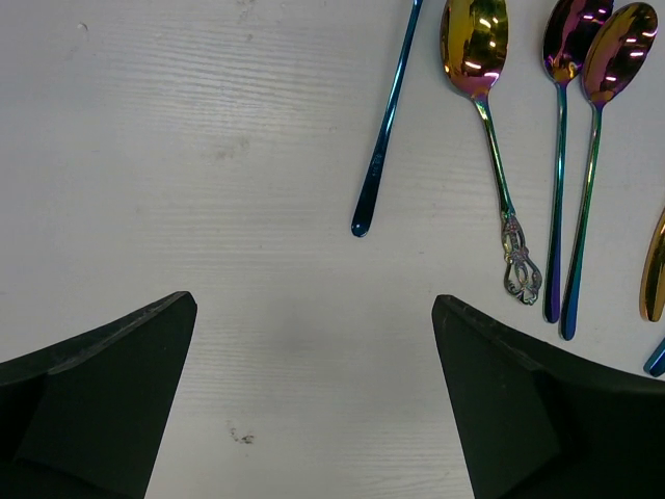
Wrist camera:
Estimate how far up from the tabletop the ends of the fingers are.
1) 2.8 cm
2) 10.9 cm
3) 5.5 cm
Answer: 2) 10.9 cm
